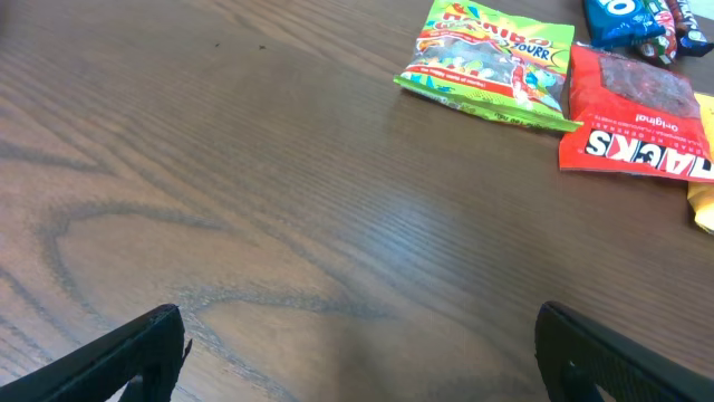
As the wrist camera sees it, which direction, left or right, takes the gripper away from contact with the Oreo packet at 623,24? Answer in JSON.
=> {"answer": "left"}
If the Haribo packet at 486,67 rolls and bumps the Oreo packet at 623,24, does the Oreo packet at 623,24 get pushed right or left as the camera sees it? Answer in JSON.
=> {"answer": "right"}
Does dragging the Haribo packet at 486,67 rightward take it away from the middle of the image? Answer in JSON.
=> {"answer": "yes"}
